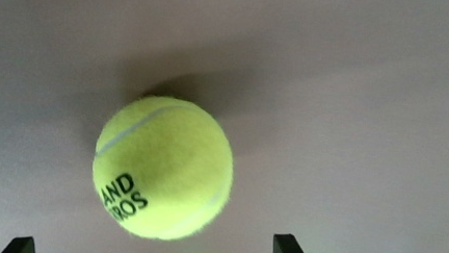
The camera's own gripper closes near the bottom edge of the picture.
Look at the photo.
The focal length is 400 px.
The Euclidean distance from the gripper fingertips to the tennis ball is 0.03 m.
